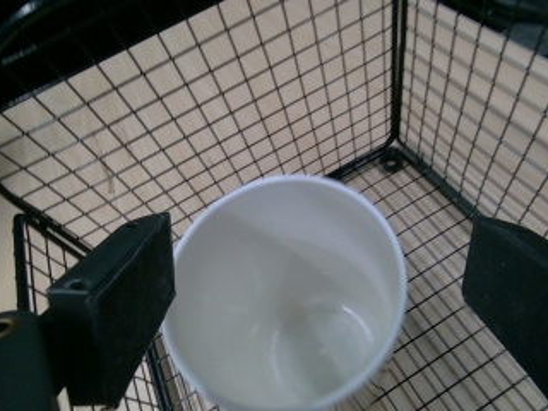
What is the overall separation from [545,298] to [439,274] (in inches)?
6.36

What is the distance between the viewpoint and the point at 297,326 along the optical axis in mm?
198

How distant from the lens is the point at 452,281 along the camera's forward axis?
0.202m

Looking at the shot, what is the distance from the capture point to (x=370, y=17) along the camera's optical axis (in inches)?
13.86

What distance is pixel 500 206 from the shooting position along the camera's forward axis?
20.0 centimetres

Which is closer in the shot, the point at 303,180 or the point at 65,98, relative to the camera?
the point at 303,180

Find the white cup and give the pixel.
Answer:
(288, 297)

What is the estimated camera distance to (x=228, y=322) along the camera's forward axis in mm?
151

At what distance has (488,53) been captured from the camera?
0.290m

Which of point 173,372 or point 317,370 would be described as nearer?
point 317,370

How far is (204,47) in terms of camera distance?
0.390 metres

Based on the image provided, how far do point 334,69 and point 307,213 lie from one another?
224 mm

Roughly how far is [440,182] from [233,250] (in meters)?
0.155

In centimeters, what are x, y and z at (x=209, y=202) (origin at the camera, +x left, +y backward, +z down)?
(4.7, -27.5, -0.2)

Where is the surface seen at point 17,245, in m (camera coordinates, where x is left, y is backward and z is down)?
(0.104, -0.153, 0.016)

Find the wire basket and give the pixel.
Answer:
(202, 95)

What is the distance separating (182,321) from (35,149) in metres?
0.326

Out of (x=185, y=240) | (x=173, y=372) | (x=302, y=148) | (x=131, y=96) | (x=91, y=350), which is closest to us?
(x=91, y=350)

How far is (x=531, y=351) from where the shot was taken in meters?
0.059
